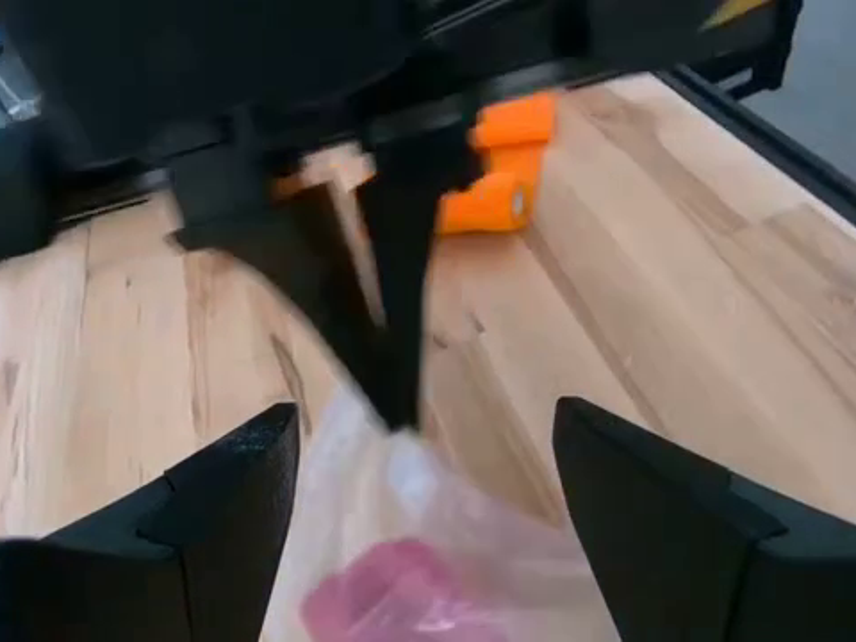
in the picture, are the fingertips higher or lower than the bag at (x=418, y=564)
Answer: higher
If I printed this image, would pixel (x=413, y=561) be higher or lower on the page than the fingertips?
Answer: lower
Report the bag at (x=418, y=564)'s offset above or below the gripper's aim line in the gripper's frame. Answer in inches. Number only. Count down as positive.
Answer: 5.1
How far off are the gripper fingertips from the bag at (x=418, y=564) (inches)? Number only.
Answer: 6.6
